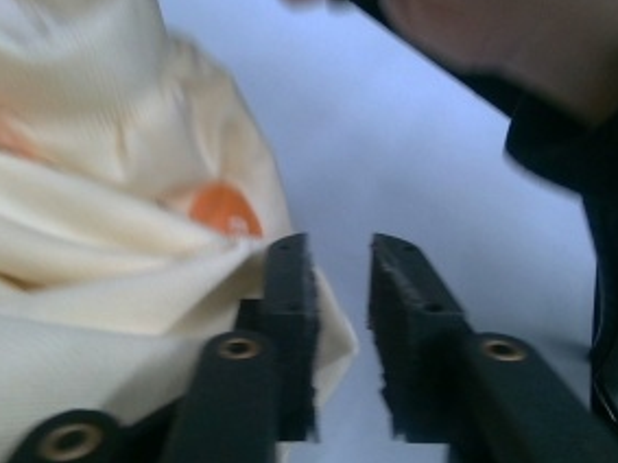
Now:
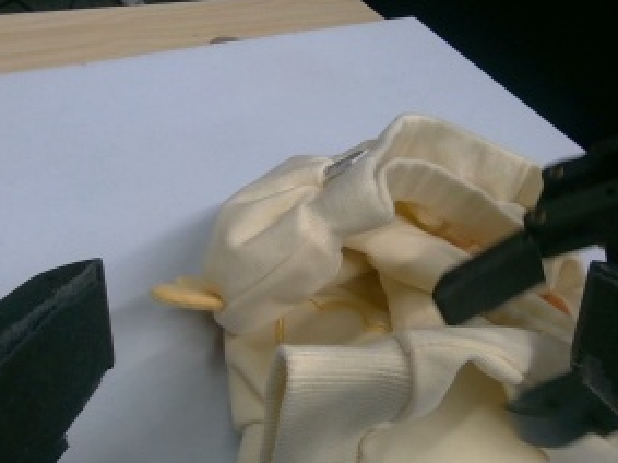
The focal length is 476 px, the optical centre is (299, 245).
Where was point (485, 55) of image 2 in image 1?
out of view
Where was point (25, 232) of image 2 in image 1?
out of view
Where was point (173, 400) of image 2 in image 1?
out of view
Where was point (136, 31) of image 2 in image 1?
out of view
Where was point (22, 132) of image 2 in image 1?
out of view
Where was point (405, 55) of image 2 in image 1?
out of view
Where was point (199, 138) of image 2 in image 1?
out of view
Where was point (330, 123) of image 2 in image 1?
out of view
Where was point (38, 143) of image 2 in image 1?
out of view
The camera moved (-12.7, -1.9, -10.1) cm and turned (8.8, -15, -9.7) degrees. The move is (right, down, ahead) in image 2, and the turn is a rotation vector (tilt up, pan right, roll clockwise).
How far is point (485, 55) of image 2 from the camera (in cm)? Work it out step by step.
Match in image 1: out of view, so can't triangulate
Estimated depth ≈ 67.8 cm
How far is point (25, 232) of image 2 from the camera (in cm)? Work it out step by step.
Match in image 1: out of view, so can't triangulate
Estimated depth ≈ 22.8 cm
